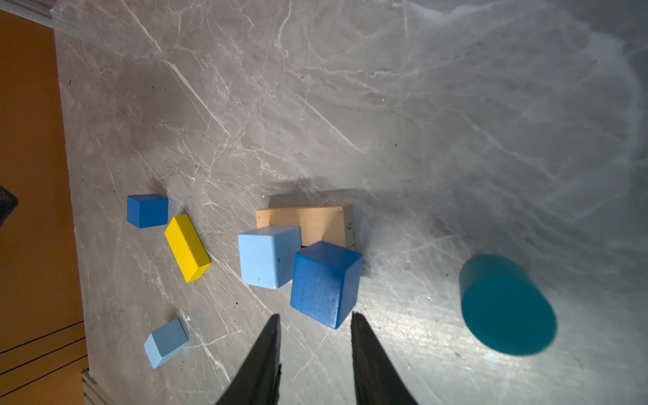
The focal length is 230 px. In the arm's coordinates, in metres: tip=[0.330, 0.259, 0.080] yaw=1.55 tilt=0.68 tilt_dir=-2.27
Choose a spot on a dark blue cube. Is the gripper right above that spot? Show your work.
Dark blue cube: at (324, 282)
Going straight down, the gripper lands at: (337, 303)
Gap right in the picture ≈ -0.007 m
Gap up in the picture ≈ 0.008 m
Picture right, in the arm's axes = (cos(yaw), sin(yaw)) = (cos(1.55), sin(1.55)) = (0.021, 1.000)
Picture up, in the arm's axes = (-sin(yaw), cos(yaw)) = (-1.000, 0.021)
Move = gap right × picture right + gap up × picture up = -0.007 × (0.021, 1.000) + 0.008 × (-1.000, 0.021) = (-0.008, -0.007) m
Goal = tip + move = (0.330, 0.259) + (-0.008, -0.007) = (0.322, 0.252) m
Length of the move = √((-0.008)² + (-0.007)²) = 0.011 m
Lined up (within 0.02 m)? 0.011 < 0.02, so yes
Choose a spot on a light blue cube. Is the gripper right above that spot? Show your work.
Light blue cube: at (268, 255)
Going straight down, the gripper lands at: (337, 303)
Gap right in the picture ≈ -0.044 m
Gap up in the picture ≈ 0.015 m
Picture right, in the arm's axes = (cos(yaw), sin(yaw)) = (cos(1.55), sin(1.55)) = (0.021, 1.000)
Picture up, in the arm's axes = (-sin(yaw), cos(yaw)) = (-1.000, 0.021)
Move = gap right × picture right + gap up × picture up = -0.044 × (0.021, 1.000) + 0.015 × (-1.000, 0.021) = (-0.016, -0.044) m
Goal = tip + move = (0.330, 0.259) + (-0.016, -0.044) = (0.314, 0.215) m
Length of the move = √((-0.016)² + (-0.044)²) = 0.047 m
Lined up (within 0.02 m)? 0.047 ≥ 0.02, so no
